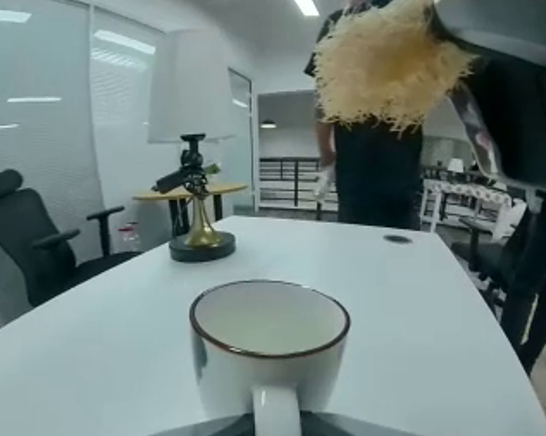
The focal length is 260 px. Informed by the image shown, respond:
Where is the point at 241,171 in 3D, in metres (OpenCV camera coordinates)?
(-0.503, -0.770, 4.343)

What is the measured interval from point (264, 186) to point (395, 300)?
508.5cm

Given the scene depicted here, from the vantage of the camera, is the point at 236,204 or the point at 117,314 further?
the point at 236,204

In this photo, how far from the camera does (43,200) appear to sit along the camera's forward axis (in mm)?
1503

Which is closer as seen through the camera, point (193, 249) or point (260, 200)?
point (193, 249)

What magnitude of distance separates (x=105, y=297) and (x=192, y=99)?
321 mm

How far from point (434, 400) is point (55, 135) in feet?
7.637

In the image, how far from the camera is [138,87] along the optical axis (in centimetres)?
226.5

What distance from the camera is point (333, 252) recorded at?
0.485 meters

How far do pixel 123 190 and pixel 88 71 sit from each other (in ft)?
3.368

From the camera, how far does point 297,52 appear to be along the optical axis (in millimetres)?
4260

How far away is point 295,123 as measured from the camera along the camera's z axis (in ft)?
16.650

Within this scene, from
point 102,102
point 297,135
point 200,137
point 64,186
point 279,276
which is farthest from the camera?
point 297,135

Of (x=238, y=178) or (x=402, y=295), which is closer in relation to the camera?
(x=402, y=295)

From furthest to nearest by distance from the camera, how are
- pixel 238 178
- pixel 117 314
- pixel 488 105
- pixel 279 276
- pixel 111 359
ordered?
pixel 238 178
pixel 279 276
pixel 117 314
pixel 111 359
pixel 488 105

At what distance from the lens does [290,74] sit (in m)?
4.379

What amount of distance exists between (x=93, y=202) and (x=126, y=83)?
110.8 centimetres

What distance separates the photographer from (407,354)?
20.3 centimetres

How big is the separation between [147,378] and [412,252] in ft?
1.630

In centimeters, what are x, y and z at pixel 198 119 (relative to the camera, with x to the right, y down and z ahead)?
(-11.0, -15.2, 39.2)

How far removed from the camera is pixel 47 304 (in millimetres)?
307

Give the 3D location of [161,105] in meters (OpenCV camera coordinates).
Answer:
(-0.170, -0.180, 0.390)

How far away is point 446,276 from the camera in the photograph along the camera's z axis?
371 mm
